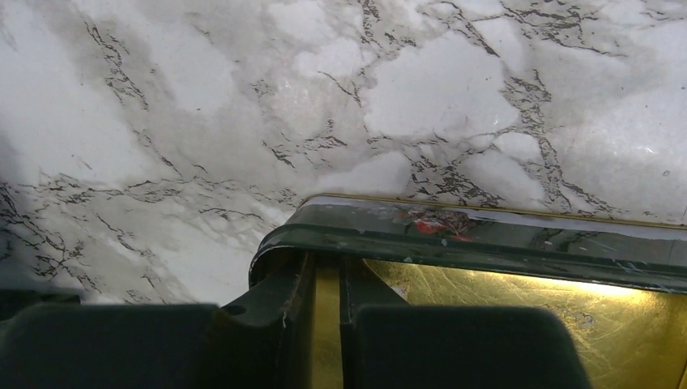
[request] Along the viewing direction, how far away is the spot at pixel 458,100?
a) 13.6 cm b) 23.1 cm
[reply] a
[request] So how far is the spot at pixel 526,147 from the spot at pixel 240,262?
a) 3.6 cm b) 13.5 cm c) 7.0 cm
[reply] b
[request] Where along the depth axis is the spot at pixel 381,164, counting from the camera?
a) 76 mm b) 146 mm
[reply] b
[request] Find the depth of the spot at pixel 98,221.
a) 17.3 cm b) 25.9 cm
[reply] a
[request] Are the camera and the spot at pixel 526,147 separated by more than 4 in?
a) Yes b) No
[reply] a
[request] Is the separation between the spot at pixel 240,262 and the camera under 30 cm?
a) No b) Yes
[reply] b
